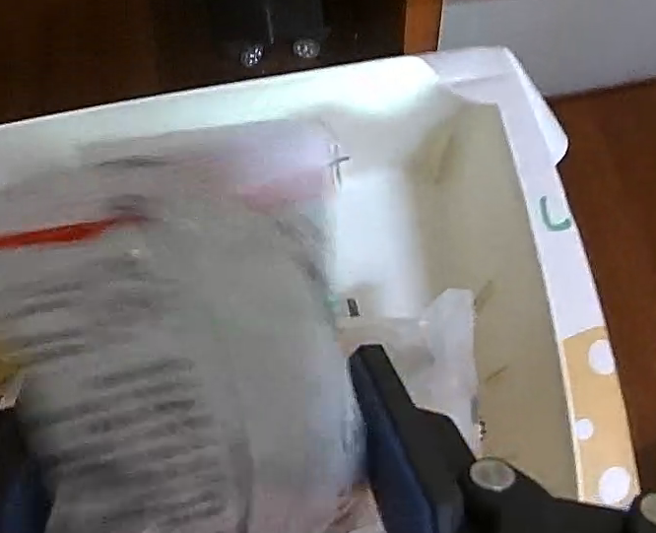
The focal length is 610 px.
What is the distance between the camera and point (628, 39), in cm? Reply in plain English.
The distance from the camera to point (628, 39) is 95.6 centimeters.
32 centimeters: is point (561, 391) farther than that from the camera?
Nope.
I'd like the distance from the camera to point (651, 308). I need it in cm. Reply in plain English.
The range from the camera to point (651, 308) is 95.7 centimeters.
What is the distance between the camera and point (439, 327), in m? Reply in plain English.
The camera sees point (439, 327) at a depth of 0.207 meters.
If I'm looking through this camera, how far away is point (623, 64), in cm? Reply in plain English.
The distance between the lens and point (623, 64) is 102.7 centimeters.
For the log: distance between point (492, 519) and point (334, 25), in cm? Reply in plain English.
Straight-line distance, point (492, 519) to point (334, 25): 112.3 centimeters.
